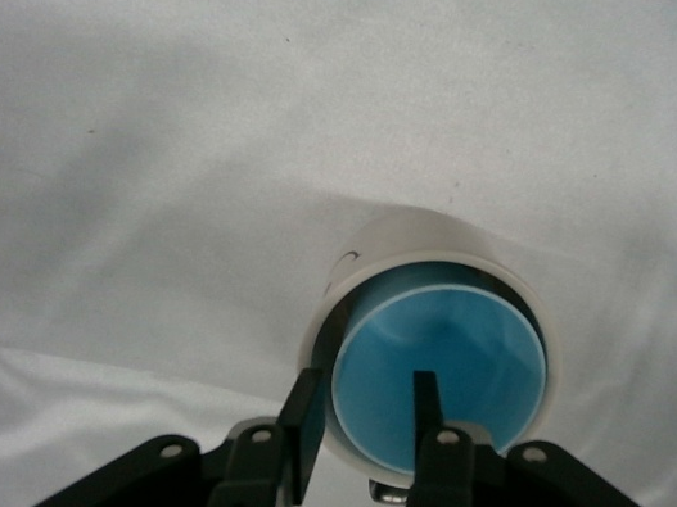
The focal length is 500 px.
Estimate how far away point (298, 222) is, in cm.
24.7
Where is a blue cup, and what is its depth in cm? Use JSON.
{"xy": [422, 316], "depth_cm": 24.0}
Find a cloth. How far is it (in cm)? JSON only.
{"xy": [219, 90], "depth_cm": 23.1}
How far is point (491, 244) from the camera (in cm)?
25.3
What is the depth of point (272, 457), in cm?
10.9
